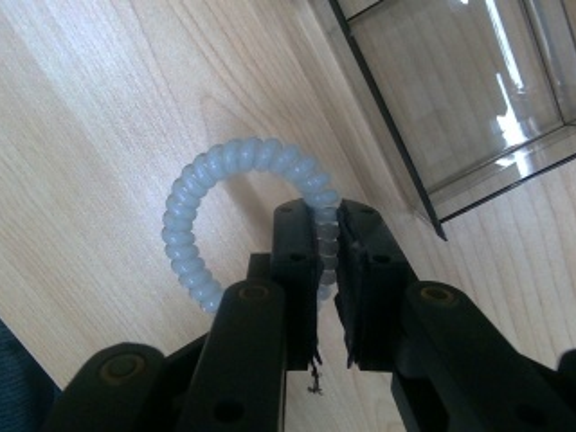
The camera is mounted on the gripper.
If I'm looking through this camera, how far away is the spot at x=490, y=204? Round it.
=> 16 cm.
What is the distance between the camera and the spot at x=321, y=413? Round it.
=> 19 cm.
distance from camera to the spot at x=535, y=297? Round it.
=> 18 cm.
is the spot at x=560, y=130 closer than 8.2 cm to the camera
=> No.
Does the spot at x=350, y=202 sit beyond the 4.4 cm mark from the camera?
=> Yes.
